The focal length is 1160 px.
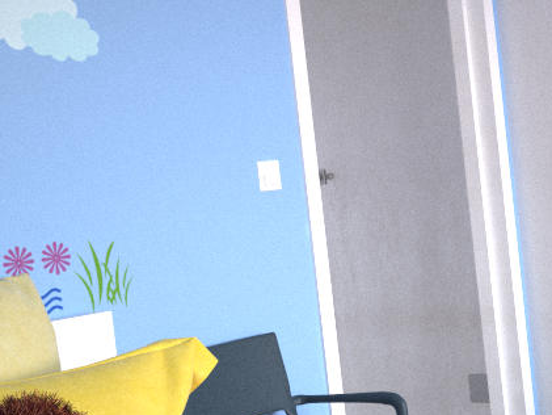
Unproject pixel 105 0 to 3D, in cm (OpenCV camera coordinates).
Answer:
(-40, -49, 285)

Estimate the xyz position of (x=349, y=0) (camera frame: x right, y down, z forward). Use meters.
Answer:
(0.27, -0.77, 4.33)

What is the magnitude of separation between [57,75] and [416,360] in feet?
6.61

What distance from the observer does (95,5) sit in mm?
2829

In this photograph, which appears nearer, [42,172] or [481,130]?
[42,172]

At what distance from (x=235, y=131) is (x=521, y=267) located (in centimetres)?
140

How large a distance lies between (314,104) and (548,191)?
1010 mm

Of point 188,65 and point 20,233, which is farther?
point 188,65

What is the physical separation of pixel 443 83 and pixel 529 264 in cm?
71

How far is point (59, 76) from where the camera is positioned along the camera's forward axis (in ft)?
9.00

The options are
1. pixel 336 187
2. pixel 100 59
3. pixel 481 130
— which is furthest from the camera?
pixel 336 187

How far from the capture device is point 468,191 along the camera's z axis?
403cm

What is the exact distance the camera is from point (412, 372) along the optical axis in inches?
168

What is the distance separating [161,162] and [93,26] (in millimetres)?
365

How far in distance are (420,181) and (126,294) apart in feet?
5.38

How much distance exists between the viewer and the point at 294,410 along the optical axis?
10.0 ft

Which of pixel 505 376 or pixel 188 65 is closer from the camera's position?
pixel 188 65

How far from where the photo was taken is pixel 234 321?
120 inches

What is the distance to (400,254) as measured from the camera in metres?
4.26

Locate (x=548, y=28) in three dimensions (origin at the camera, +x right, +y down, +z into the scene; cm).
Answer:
(93, -61, 390)

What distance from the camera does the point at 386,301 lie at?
170 inches

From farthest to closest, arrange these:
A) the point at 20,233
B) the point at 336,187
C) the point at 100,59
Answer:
the point at 336,187 > the point at 100,59 > the point at 20,233

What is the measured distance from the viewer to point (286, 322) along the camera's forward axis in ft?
10.5
